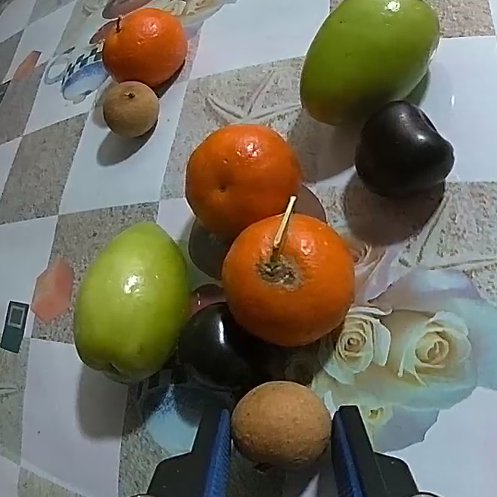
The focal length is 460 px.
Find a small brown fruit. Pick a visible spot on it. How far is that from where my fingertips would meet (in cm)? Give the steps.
Where the fingertips would meet: at (279, 428), depth ~ 12.9 cm
Small brown fruit: at (279, 421), depth ~ 11.3 cm
Ahead = object depth - fingertip depth = 11.3 - 12.9 = -1.6 cm
Right of the fingertips ~ 0.0 cm
Down from the fingertips ~ -0.7 cm
Straight-line distance = sqrt(ahead**2 + right**2 + down**2) = sqrt((-1.6)**2 + 0.0**2 + (-0.7)**2) = 1.7 cm
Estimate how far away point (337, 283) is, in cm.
11.9
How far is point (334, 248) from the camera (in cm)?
12.0
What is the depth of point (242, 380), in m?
0.135
